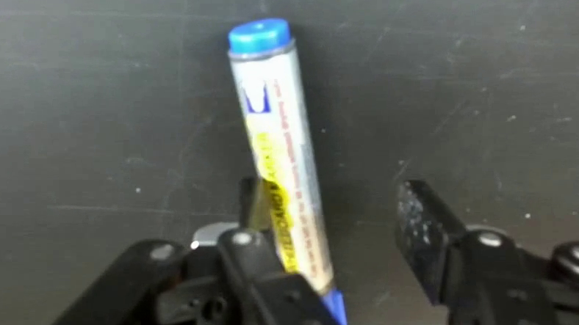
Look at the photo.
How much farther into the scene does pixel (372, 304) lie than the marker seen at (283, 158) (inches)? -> 2.0 inches
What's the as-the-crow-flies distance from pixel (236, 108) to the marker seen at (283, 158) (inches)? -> 0.9 inches
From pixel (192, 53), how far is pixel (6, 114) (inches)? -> 2.5 inches
